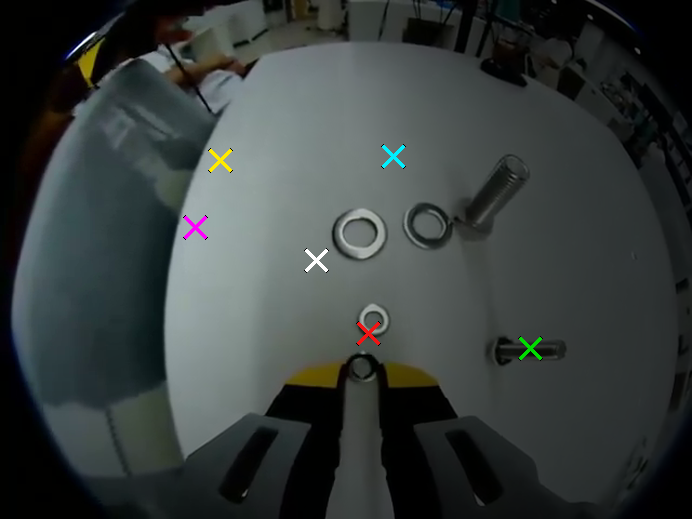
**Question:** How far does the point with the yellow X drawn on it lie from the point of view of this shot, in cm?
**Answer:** 18.1

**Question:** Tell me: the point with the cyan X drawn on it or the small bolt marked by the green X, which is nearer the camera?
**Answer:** small bolt marked by the green X

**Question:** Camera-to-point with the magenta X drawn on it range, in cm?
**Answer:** 15.7

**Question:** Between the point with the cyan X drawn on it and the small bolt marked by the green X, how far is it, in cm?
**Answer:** 16.8

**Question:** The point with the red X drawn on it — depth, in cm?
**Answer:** 12.8

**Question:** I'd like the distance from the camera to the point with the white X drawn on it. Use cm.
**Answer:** 14.4

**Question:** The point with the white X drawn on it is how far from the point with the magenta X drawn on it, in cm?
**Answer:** 11.3

